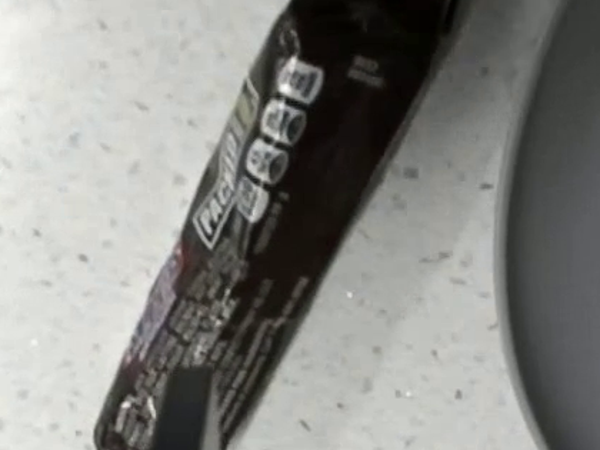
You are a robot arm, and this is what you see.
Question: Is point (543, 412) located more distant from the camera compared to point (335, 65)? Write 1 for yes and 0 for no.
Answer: 1

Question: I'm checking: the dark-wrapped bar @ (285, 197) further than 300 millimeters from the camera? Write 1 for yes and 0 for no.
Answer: 0

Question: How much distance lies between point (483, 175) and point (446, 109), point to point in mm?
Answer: 17 millimeters

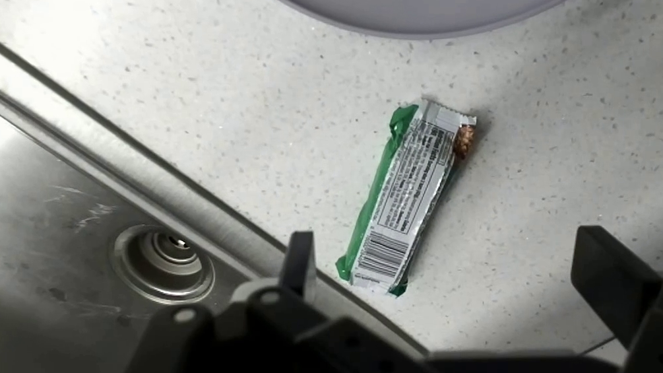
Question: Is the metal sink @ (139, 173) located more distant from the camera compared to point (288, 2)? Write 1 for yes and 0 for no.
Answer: 1

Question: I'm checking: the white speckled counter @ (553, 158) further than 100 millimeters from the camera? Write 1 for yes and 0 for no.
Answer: 1

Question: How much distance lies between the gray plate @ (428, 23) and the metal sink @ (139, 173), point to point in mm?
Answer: 206 millimeters

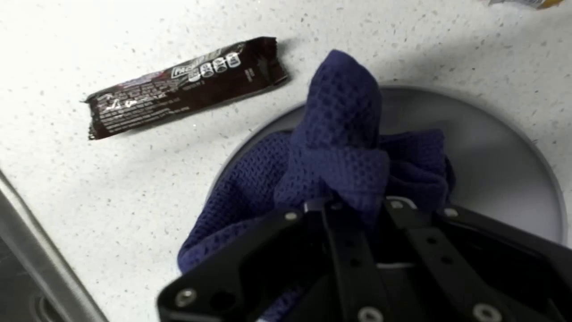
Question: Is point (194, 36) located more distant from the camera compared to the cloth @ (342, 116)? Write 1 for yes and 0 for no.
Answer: 1

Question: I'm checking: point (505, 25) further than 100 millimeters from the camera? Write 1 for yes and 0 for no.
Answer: 1

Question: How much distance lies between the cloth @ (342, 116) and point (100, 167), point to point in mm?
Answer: 213 millimeters

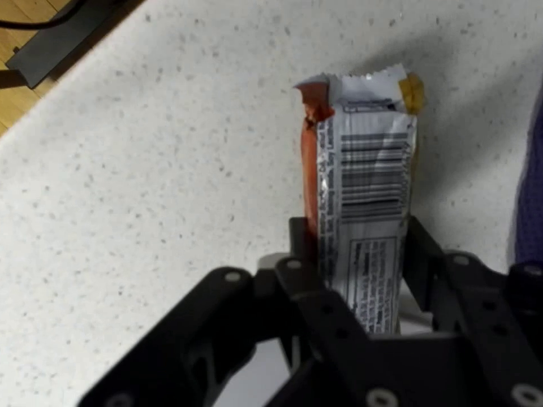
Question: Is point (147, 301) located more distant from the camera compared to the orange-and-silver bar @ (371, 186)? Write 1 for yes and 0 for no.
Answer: 1

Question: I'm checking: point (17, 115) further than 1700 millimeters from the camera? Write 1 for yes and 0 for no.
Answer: 0

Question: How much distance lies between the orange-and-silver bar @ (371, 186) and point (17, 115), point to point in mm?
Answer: 1111 millimeters

